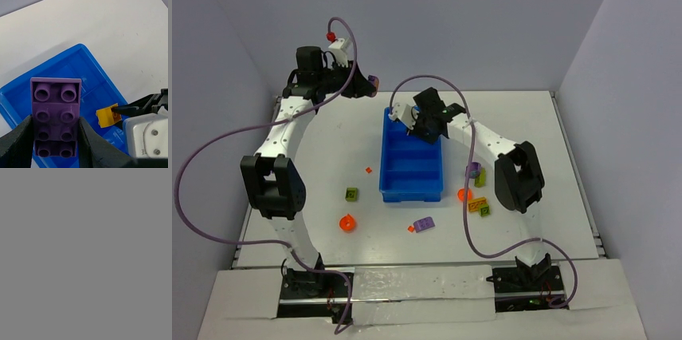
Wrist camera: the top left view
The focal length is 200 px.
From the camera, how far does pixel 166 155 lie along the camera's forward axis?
19.8 centimetres

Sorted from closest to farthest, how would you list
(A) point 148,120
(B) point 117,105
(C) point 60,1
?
(A) point 148,120, (B) point 117,105, (C) point 60,1

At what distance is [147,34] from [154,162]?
65.8 centimetres

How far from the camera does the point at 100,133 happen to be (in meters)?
0.447

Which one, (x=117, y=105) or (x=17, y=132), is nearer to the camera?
(x=17, y=132)

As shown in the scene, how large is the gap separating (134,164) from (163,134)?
17.3cm

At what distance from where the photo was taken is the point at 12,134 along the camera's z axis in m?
0.101

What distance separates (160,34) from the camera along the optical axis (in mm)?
677

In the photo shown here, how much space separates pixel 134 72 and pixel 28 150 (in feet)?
1.599

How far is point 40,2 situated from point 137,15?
31.3 centimetres

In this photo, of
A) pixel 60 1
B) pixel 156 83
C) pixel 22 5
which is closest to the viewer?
pixel 22 5

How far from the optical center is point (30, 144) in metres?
0.119

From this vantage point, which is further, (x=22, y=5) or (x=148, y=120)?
(x=22, y=5)

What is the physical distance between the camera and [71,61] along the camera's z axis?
17.74 inches

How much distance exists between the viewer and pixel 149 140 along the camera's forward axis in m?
0.194

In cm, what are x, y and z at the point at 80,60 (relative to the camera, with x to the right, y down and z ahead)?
(-0.7, -4.8, 42.7)

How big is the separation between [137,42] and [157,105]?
39.6 cm

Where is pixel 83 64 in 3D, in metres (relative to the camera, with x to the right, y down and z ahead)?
(-0.003, -0.041, 0.430)

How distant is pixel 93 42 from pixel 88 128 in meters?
0.442

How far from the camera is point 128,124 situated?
20.6 centimetres

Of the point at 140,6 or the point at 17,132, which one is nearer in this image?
the point at 17,132

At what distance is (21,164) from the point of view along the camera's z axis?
0.097 m

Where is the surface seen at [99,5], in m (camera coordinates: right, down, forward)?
(0.041, -0.223, 0.595)
